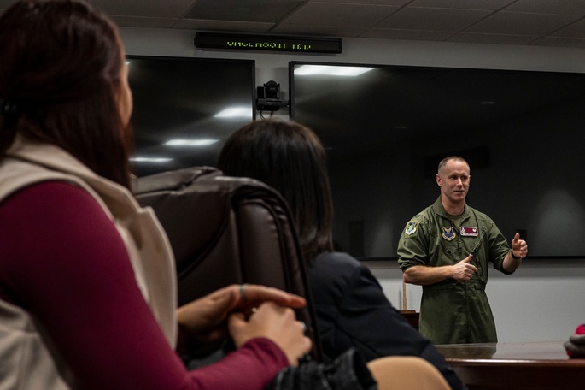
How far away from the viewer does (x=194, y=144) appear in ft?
20.0

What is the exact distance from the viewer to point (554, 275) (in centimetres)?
667

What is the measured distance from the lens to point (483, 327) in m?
5.11

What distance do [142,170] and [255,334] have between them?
4.85 m

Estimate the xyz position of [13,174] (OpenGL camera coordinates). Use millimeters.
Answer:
(-317, 23, -1068)

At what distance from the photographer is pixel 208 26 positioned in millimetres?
6128

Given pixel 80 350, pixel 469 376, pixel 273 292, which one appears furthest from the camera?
pixel 469 376

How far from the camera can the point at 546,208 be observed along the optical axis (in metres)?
6.56

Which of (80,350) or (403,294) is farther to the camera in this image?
(403,294)

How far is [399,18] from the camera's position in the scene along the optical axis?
6.06 m

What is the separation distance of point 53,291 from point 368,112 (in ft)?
17.8

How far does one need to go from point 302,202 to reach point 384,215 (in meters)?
4.55

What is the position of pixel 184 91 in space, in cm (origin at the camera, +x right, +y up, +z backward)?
(-70, 67, -608)

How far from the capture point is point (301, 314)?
1388 millimetres

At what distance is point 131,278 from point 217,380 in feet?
0.54

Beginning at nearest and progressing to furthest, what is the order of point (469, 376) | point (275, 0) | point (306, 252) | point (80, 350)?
point (80, 350)
point (306, 252)
point (469, 376)
point (275, 0)

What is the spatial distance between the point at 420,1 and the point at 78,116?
15.6ft

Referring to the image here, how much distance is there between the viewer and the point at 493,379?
7.36 ft

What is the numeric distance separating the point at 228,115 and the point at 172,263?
16.5 ft

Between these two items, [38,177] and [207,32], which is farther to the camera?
[207,32]

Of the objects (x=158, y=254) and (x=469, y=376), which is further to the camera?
(x=469, y=376)

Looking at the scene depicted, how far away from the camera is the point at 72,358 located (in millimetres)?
1006

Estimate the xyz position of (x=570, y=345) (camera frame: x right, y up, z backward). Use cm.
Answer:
(69, -37, -227)
